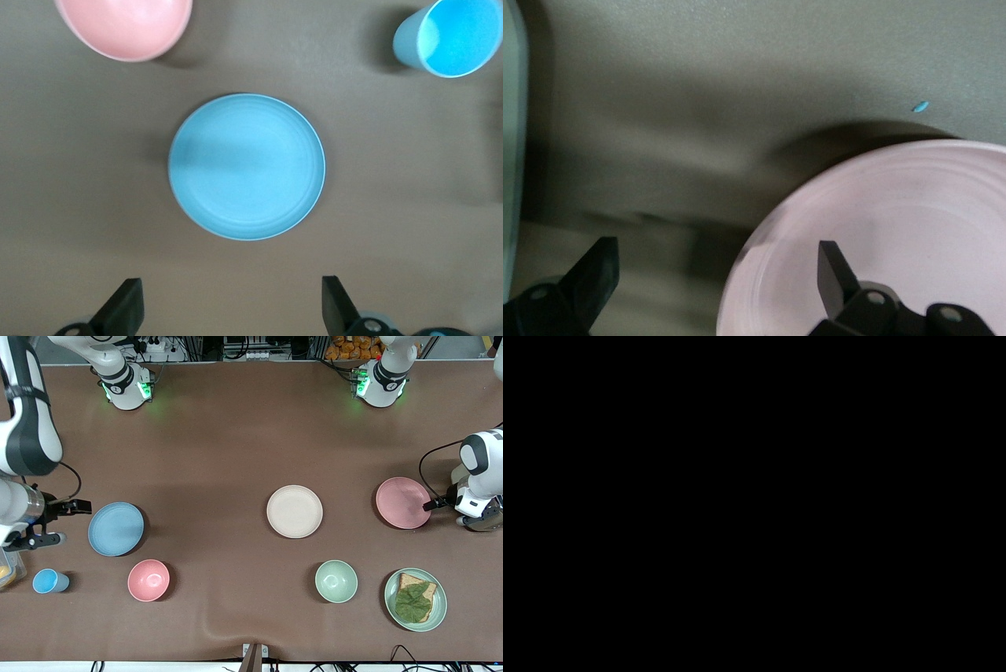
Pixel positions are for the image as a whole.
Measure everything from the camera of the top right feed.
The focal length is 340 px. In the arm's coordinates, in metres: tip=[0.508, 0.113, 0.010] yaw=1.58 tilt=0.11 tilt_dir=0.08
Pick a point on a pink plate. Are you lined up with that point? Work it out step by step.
Pink plate: pixel (895, 241)
Where the gripper would land: (720, 242)
Offset right in the image ~ 0.092 m
Offset up in the image ~ 0.000 m
Image right, in the arm's axes = (cos(yaw), sin(yaw)) = (cos(1.58), sin(1.58)) = (-0.009, 1.000)
Image up, in the arm's axes = (-sin(yaw), cos(yaw)) = (-1.000, -0.009)
Move = offset right * image right + offset up * image up = 0.092 * (-0.009, 1.000) + 0.000 * (-1.000, -0.009) = (-0.001, 0.092) m
Goal = tip + move = (0.508, 0.113) + (-0.001, 0.092) = (0.507, 0.205) m
Length of the move = sqrt((-0.001)**2 + 0.092**2) = 0.092 m
Lined up (within 0.02 m)? 0.092 >= 0.02, so no
